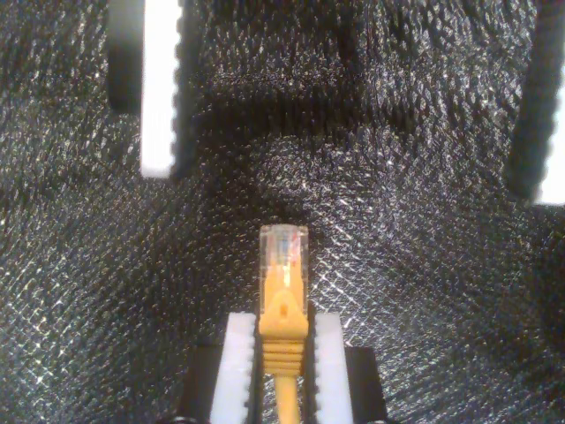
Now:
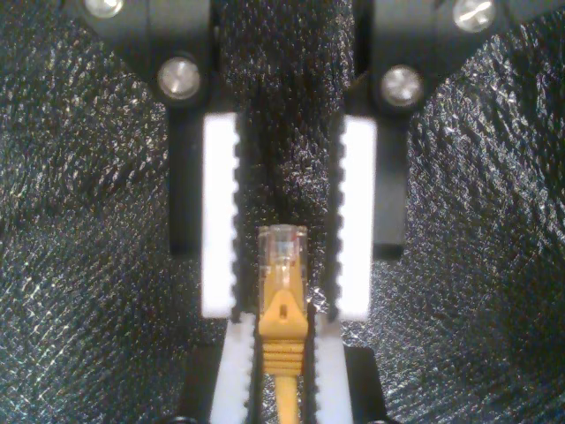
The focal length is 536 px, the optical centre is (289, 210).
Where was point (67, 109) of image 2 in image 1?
[95, 74]
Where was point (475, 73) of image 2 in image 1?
[512, 46]
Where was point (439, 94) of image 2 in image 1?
[476, 66]
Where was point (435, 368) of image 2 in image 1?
[467, 345]
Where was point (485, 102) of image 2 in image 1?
[522, 75]
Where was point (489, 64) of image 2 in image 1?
[527, 36]
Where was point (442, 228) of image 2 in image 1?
[476, 203]
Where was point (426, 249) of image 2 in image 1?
[460, 224]
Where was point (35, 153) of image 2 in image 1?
[62, 119]
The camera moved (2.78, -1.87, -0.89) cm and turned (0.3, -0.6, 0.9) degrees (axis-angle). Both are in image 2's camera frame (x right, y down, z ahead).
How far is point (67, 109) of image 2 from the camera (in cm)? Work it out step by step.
Match in image 1: (95, 74)
Lens distortion: small
Corrected for the turn = (95, 74) rotated by (-0.3, 0.6, -0.9) degrees = (99, 80)
Parallax in x = 99 - 67 = 32 px
Pixels from centre = 99 - 289 = -190 px
Depth = (focal length · move right - pixels from centre · move ahead) / parallax = (536 · 2.78 - (-190) · (-0.89)) / 32 = (1490.08 - 169.1) / 32 = 1320.98 / 32 = 41.3 cm
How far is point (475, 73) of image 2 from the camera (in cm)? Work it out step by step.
Match in image 1: (512, 46)
Lens distortion: small
Corrected for the turn = (512, 46) rotated by (-0.3, 0.6, -0.9) degrees = (516, 45)
Parallax in x = 516 - 475 = 41 px
Pixels from centre = 516 - 289 = 227 px
Depth = (focal length · move right - pixels from centre · move ahead) / parallax = (536 · 2.78 - 227 · (-0.89)) / 41 = (1490.08 - (-202.03)) / 41 = 1692.11 / 41 = 41.3 cm
